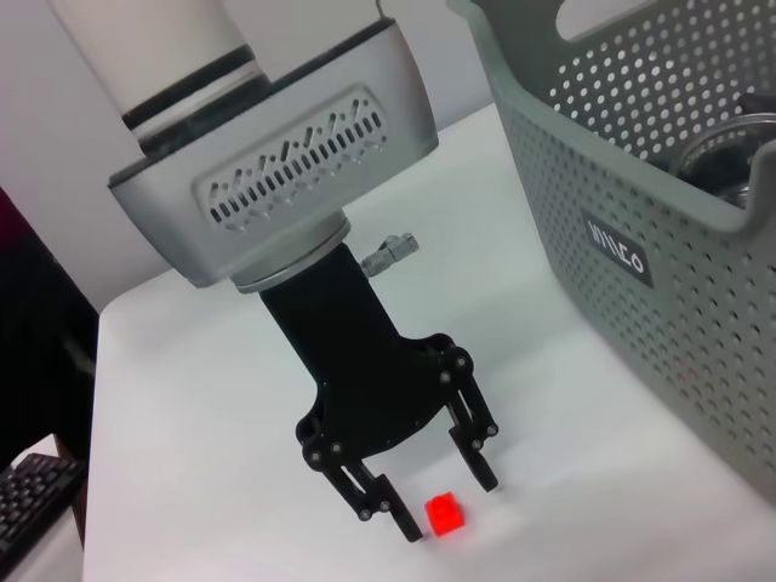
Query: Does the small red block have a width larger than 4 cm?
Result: no
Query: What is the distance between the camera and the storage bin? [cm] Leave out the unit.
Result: 29.4
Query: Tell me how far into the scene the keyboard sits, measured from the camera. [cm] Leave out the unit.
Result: 87.1
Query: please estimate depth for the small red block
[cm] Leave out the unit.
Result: 37.0
